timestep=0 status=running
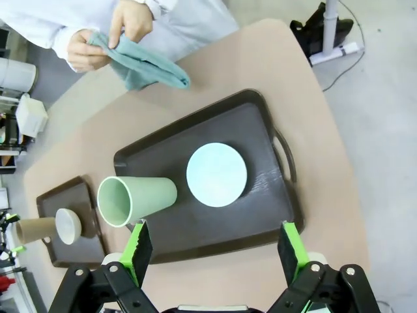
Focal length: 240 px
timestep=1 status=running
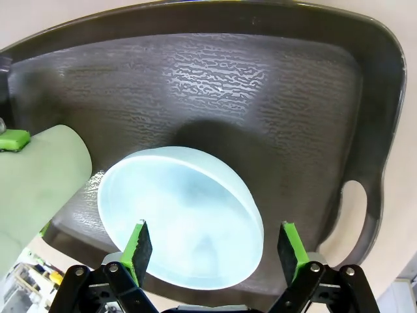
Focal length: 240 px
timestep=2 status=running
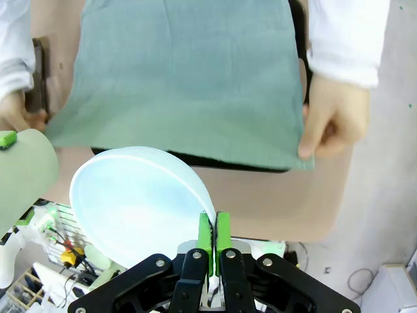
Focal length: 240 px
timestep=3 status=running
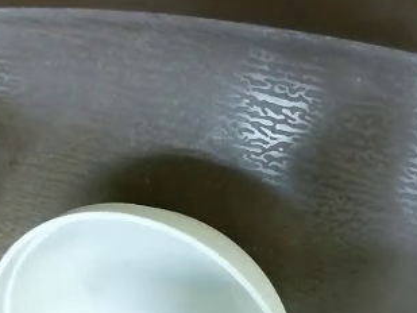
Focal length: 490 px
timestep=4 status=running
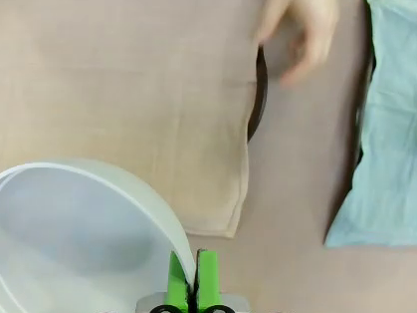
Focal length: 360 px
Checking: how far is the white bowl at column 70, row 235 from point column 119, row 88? 276 mm.
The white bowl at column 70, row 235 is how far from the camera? 166 mm.
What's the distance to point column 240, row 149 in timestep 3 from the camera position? 172 mm.
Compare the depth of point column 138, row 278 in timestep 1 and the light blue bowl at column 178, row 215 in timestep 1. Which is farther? The light blue bowl at column 178, row 215 in timestep 1.
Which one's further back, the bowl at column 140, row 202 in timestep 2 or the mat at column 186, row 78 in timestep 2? The mat.
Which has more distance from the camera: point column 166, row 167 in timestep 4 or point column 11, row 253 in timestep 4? Point column 166, row 167 in timestep 4.
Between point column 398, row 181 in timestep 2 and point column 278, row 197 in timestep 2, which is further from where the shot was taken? Point column 398, row 181 in timestep 2.
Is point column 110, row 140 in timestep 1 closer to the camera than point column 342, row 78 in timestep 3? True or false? False.
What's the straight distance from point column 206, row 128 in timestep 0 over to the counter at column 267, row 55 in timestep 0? 200 mm.
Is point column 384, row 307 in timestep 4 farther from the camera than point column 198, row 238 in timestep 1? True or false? True.
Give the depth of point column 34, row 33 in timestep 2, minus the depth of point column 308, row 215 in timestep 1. 234 mm.
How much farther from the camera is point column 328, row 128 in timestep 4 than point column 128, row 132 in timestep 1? 254 mm.
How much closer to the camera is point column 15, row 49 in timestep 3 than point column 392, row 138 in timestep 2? 930 mm.
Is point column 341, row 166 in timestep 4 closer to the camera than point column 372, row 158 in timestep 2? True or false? True.
